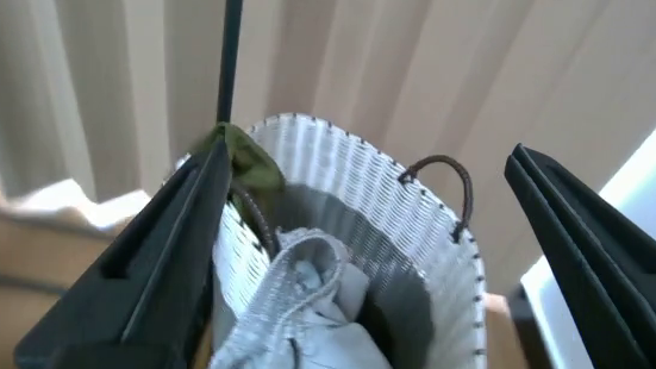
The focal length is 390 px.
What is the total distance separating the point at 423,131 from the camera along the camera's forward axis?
2.514 ft

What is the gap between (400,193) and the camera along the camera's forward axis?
0.636 m

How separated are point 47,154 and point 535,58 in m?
0.973

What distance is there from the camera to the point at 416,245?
0.639 metres

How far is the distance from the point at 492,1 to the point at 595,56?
0.235 meters

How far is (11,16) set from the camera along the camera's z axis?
0.620 metres

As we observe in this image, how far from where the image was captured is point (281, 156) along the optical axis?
681 mm

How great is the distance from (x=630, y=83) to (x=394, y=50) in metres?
0.463

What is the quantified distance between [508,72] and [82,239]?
97.1 cm

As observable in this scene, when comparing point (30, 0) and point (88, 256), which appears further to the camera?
point (88, 256)

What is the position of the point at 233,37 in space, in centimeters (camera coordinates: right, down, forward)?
(-11.7, -18.4, 48.0)

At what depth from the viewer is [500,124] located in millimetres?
758

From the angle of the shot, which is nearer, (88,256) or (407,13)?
(407,13)

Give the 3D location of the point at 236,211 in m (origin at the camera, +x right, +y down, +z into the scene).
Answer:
(-0.096, 0.028, 0.411)

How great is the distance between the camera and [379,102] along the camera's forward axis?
28.48 inches

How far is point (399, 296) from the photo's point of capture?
0.686m

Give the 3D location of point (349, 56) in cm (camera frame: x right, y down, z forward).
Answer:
(3.8, -22.3, 66.3)

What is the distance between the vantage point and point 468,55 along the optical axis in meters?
0.657

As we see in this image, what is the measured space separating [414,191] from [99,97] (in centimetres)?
60.6

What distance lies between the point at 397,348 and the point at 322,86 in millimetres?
485
